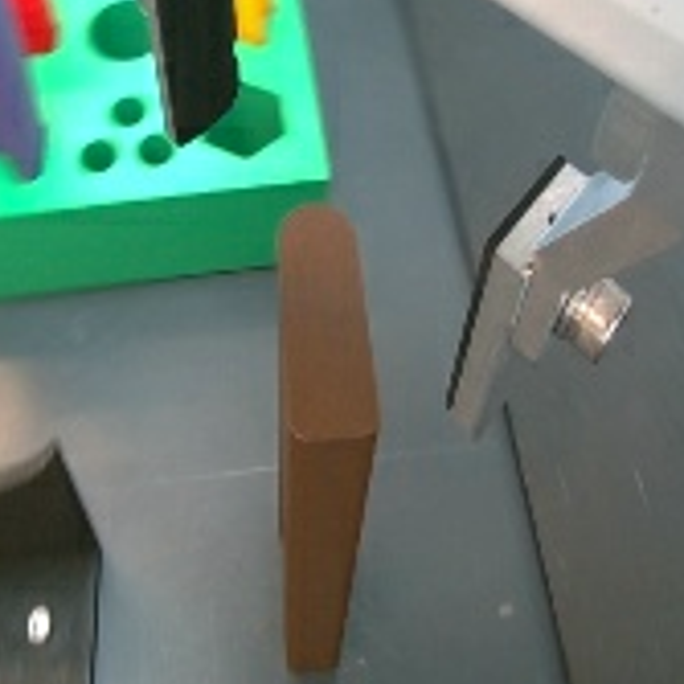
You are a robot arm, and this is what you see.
### Give me the range from the camera to the spot at pixel x=260, y=636. Give it in millimeters. Digits only.
285

### Give me the range from the camera to the spot at pixel x=587, y=518. Give it in millimeters. Digits only.
295

### Say the depth of the spot at pixel x=464, y=116. Give it in millimeters. Digits only.
425

### In terms of distance to the camera, which is greater: the spot at pixel x=88, y=26 or the spot at pixel x=43, y=526?
spot at pixel x=88, y=26

### is the spot at pixel x=395, y=624 closer than 200 millimeters to the camera
Answer yes or no.
No

